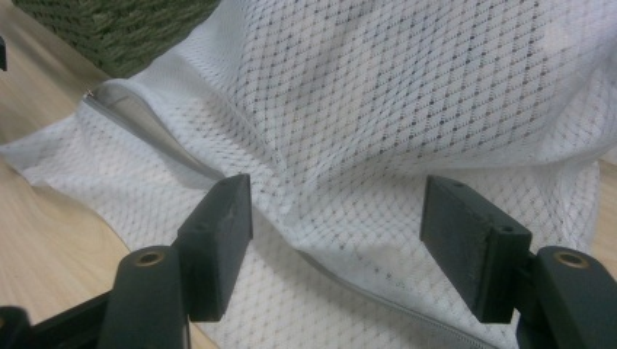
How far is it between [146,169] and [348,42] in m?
0.161

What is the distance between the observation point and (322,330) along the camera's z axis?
0.521ft

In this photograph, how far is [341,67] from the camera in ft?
0.555

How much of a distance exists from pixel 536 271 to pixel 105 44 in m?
0.314

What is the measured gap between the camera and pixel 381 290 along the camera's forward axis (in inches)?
6.37

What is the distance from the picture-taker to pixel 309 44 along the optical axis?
170 millimetres

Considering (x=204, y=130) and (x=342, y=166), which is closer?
(x=342, y=166)

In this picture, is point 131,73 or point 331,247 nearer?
point 331,247

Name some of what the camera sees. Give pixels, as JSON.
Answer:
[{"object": "mesh", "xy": [342, 191]}]

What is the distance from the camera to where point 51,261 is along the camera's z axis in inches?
7.52

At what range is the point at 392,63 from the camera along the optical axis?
0.157 meters

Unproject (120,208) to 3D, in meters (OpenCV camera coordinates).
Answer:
(-0.120, 0.021, 0.201)

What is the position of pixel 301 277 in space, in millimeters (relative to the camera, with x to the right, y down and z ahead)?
(-3, 56, 175)

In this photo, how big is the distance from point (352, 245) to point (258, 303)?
59 mm

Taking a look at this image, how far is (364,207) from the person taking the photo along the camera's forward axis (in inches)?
6.86

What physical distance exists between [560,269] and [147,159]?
23.5cm

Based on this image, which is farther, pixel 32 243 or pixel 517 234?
pixel 32 243

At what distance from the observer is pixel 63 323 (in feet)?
0.196
